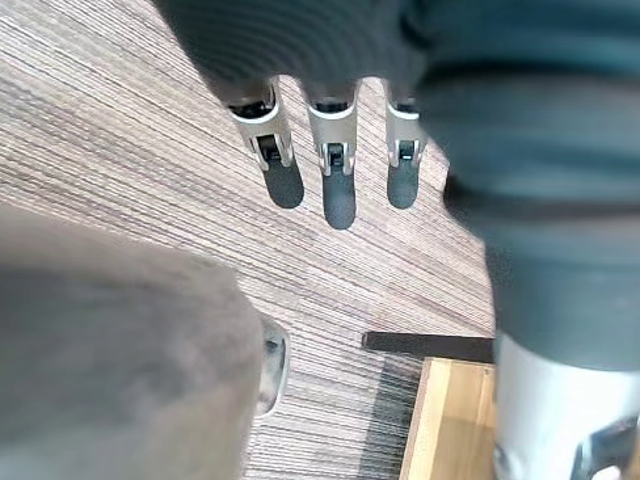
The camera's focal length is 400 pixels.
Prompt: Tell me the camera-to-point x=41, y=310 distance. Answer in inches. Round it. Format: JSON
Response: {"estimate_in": 4}

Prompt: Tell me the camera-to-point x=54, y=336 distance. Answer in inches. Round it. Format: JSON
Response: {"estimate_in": 4}

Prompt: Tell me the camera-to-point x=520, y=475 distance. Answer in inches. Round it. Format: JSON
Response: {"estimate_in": 2}

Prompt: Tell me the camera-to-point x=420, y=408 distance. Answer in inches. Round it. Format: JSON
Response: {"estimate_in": 15}

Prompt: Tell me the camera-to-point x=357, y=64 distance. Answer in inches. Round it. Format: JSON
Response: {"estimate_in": 3}

